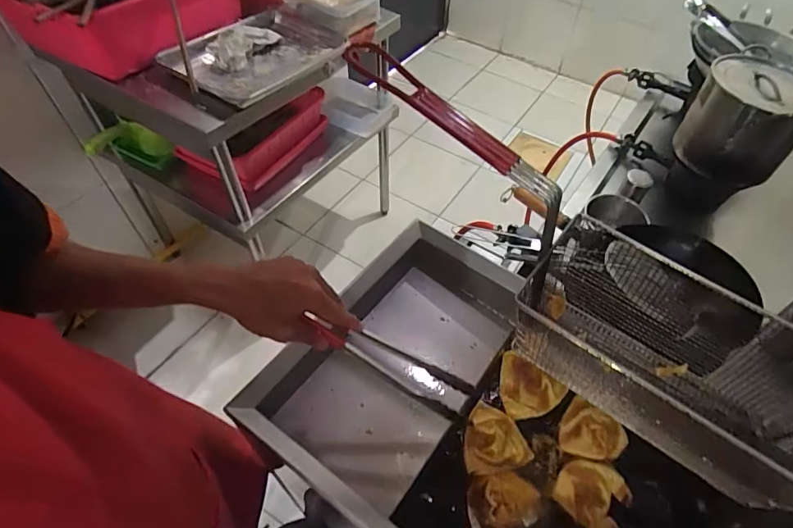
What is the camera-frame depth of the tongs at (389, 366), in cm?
52.5
